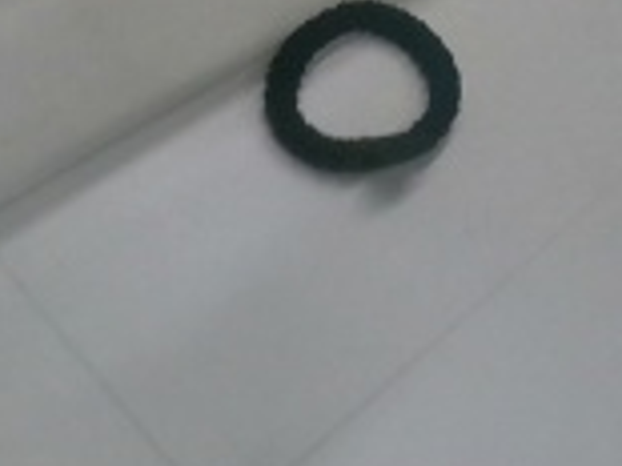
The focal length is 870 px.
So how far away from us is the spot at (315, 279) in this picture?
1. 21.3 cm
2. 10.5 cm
1
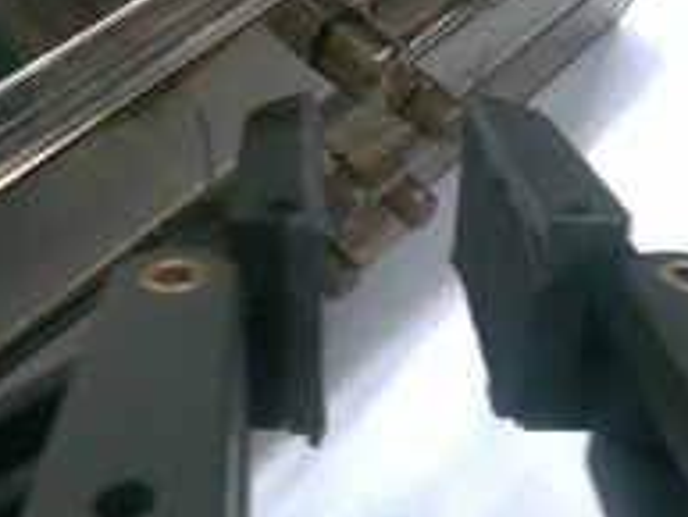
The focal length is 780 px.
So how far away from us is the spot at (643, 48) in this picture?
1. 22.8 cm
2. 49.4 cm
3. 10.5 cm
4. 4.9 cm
1
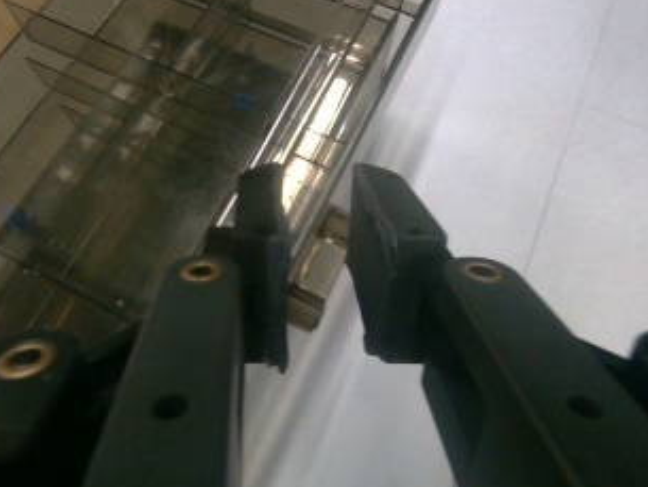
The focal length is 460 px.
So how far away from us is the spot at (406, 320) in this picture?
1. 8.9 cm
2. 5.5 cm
1
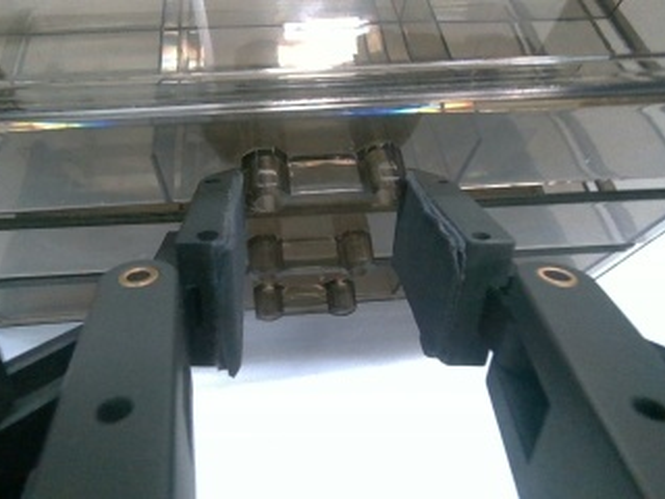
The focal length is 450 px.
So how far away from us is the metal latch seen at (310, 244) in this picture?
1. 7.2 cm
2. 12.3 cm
2
